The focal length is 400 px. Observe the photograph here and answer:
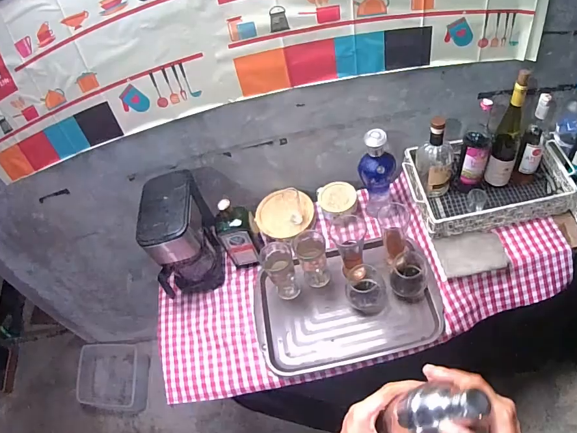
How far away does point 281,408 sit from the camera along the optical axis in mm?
892

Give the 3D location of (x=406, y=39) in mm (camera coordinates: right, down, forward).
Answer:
(232, -384, 776)

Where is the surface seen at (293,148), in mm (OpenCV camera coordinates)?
(8, -169, 1010)

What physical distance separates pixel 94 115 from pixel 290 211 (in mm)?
566

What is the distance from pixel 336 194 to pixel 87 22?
75.2 cm

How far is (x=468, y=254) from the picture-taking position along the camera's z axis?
876 mm

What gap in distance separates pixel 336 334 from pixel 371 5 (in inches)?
28.48

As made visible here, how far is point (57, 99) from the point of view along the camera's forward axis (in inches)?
31.93

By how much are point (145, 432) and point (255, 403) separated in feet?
3.15

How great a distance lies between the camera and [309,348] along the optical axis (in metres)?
0.88

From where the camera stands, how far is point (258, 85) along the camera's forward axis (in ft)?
2.79

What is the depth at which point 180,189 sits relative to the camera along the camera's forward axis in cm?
90.6

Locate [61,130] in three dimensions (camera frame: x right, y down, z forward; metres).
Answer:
(-0.581, -0.207, 0.866)

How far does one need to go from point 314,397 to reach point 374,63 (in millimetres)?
777

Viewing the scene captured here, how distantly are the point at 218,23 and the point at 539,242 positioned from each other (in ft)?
2.93

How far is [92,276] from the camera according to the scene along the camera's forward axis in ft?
4.09

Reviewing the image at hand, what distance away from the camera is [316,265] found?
35.24 inches

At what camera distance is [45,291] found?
4.262ft
